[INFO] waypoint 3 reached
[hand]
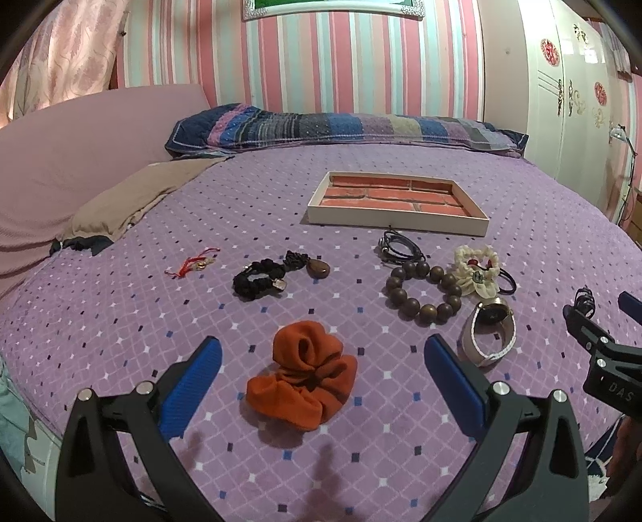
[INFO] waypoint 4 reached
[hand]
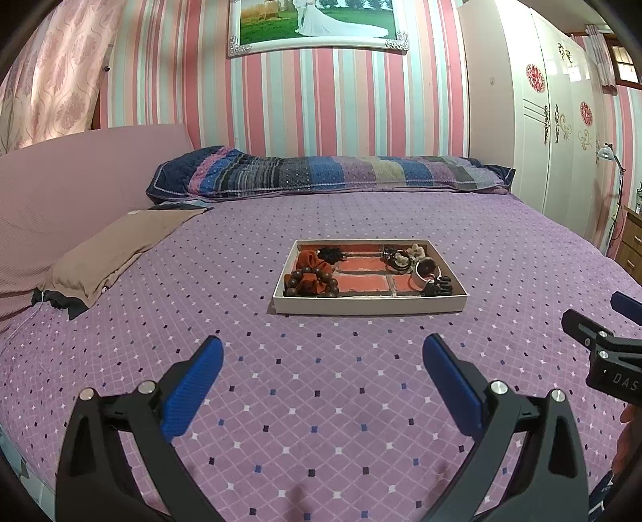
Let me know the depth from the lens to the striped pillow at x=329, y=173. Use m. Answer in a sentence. The camera is 1.204 m from the striped pillow at x=329, y=173.
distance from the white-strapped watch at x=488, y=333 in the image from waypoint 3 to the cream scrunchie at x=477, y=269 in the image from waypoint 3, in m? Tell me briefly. Straight line: 0.101 m.
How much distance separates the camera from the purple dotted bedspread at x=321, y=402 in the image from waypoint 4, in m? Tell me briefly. Close to 0.258 m.
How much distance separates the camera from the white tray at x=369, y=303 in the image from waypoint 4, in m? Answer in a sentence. The camera is 0.386 m from the white tray at x=369, y=303 in the image from waypoint 4.
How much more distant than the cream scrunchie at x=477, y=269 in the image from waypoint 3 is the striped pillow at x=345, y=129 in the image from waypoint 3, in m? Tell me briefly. Around 0.850 m, I think.
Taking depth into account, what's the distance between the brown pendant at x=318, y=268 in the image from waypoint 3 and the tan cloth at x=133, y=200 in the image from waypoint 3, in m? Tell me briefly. Roughly 0.680 m.
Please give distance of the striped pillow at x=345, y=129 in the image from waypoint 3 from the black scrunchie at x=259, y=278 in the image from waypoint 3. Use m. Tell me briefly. roughly 1.135 m
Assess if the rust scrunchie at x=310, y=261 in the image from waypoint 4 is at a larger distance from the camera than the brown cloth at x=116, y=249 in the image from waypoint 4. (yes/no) no
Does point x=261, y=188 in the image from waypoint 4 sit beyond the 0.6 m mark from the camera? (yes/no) yes
